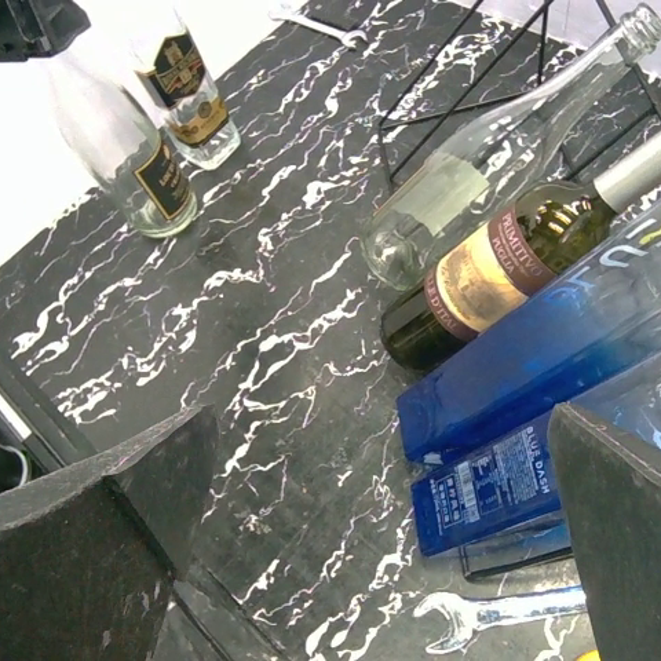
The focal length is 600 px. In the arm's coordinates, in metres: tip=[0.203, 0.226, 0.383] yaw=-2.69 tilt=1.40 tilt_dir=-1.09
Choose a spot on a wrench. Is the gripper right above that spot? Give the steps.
Wrench: at (473, 616)
Going straight down, the gripper lands at: (464, 591)
Gap right in the picture ≈ 0.006 m
Gap up in the picture ≈ -0.018 m
Picture right, in the arm's axes = (cos(yaw), sin(yaw)) = (cos(-2.69), sin(-2.69)) = (-0.900, -0.436)
Picture up, in the arm's axes = (-sin(yaw), cos(yaw)) = (0.436, -0.900)
Move = gap right * picture right + gap up * picture up = 0.006 * (-0.900, -0.436) + (-0.018) * (0.436, -0.900) = (-0.013, 0.014) m
Target = tip + move = (0.203, 0.226) + (-0.013, 0.014) = (0.190, 0.240) m
Distance to move = sqrt((-0.013)^2 + 0.014^2) = 0.019 m
Lined up (within 0.02 m)? 0.019 < 0.02, so yes
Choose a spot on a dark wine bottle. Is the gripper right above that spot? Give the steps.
Dark wine bottle: at (550, 227)
Going straight down, the gripper lands at: (464, 591)
Gap right in the picture ≈ 0.085 m
Gap up in the picture ≈ 0.211 m
Picture right, in the arm's axes = (cos(yaw), sin(yaw)) = (cos(-2.69), sin(-2.69)) = (-0.900, -0.436)
Picture up, in the arm's axes = (-sin(yaw), cos(yaw)) = (0.436, -0.900)
Move = gap right * picture right + gap up * picture up = 0.085 * (-0.900, -0.436) + 0.211 * (0.436, -0.900) = (0.015, -0.227) m
Target = tip + move = (0.203, 0.226) + (0.015, -0.227) = (0.218, -0.001) m
Distance to move = sqrt(0.015^2 + (-0.227)^2) = 0.227 m
Lined up (within 0.02 m)? 0.227 >= 0.02, so no
